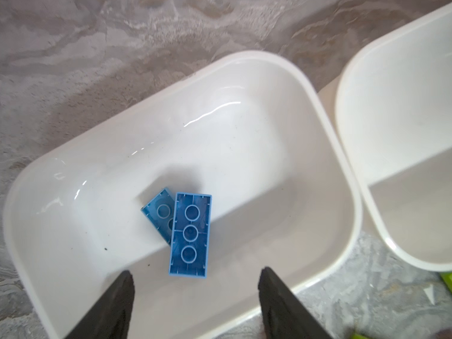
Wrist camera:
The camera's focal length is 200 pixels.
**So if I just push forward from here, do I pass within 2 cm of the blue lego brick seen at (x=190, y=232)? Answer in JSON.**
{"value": false}

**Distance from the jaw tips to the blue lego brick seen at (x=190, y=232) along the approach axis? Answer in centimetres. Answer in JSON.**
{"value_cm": 6.5}

